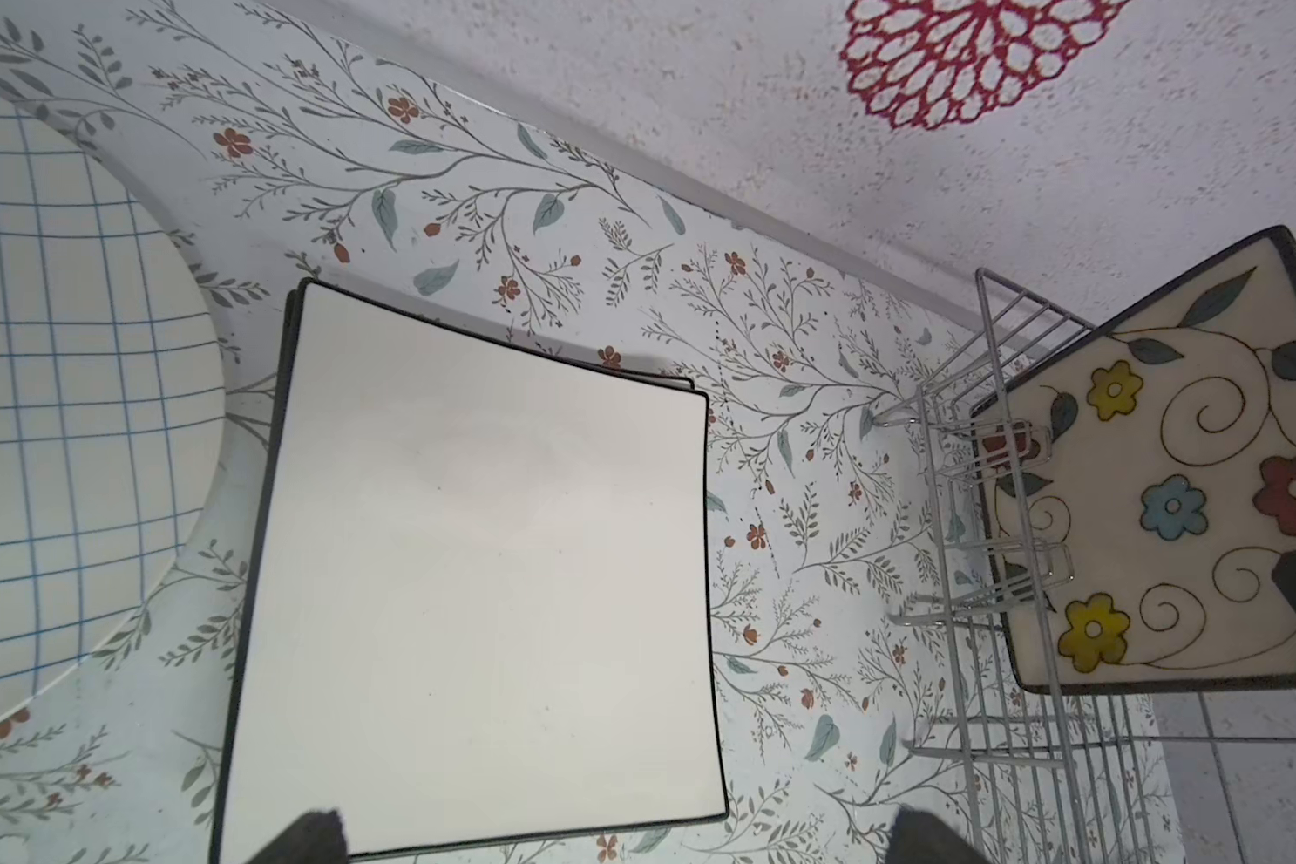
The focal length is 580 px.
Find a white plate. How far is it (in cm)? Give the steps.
Pixel: (482, 581)
Edge pixels: (249, 576), (711, 638)
Apparent size = sqrt((711 - 249)^2 + (638 - 576)^2) = 466 px
Physical size ≈ 21.4 cm
Depth = focal length * physical size / apparent size = 580 * 21.4 / 466 = 26.6 cm
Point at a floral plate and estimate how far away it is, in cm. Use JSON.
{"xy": [1170, 498], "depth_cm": 33.7}
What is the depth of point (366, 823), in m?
0.23
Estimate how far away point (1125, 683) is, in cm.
35.4
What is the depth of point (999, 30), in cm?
37.5
